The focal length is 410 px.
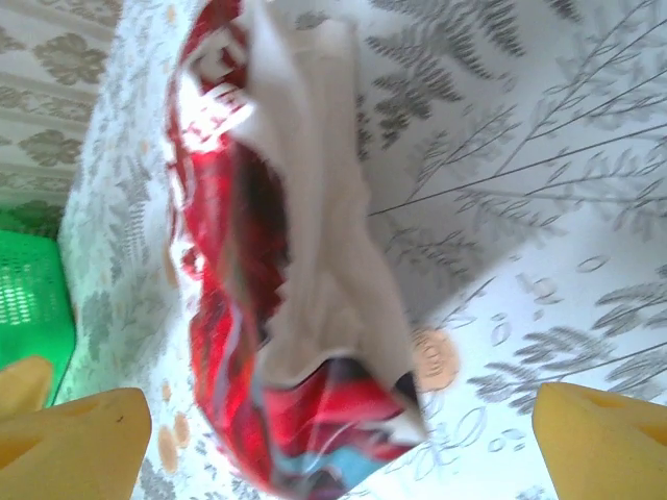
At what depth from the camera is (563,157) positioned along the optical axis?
5.22 inches

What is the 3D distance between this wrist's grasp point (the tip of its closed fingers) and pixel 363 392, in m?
0.012

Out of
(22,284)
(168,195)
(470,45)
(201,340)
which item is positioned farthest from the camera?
(22,284)

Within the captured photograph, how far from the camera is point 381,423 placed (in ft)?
0.338

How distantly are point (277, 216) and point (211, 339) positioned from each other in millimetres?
97

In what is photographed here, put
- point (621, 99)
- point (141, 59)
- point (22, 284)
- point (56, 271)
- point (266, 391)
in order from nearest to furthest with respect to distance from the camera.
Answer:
point (266, 391) → point (621, 99) → point (141, 59) → point (22, 284) → point (56, 271)

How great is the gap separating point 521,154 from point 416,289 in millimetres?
67

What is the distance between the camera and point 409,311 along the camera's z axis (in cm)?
17.7

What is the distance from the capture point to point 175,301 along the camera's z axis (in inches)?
13.31

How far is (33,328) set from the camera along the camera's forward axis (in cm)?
51.9

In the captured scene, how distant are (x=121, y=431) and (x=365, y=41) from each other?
182 millimetres

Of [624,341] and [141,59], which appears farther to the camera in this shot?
[141,59]

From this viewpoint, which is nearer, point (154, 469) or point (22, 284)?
point (154, 469)

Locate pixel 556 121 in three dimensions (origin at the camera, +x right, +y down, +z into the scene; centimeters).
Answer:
(7.3, -4.3, 13.4)

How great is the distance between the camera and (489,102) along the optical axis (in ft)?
0.490

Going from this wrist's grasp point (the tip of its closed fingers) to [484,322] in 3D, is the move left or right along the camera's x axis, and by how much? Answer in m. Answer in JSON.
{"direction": "right", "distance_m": 0.054}

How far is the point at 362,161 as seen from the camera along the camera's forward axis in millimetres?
193

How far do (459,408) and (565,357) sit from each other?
0.047 meters

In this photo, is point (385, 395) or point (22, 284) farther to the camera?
point (22, 284)

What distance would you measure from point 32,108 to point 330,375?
1.882 ft

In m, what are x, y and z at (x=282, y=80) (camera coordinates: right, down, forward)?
(-0.019, -0.060, 0.144)

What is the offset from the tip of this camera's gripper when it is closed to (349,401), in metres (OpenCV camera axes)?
(0.002, 0.003, 0.010)

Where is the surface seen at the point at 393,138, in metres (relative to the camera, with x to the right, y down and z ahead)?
(0.025, -0.049, 0.180)

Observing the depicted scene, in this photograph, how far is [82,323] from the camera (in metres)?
0.539

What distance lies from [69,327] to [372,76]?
56.5cm

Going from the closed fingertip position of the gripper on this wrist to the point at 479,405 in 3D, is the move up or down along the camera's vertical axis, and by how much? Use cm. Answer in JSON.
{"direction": "down", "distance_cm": 2.4}

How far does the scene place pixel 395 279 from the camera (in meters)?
0.181
